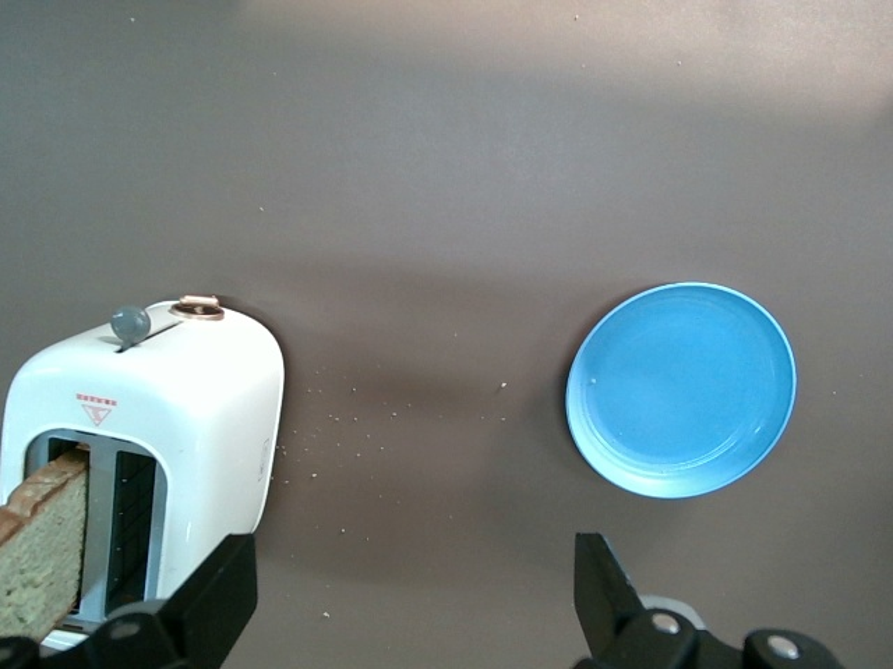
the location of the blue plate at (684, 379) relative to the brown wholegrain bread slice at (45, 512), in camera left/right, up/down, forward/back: 44.3 cm to the right, 6.4 cm up and 17.4 cm forward
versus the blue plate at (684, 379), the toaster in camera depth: closer
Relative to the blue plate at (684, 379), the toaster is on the left in the image.
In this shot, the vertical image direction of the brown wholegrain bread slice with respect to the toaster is down.
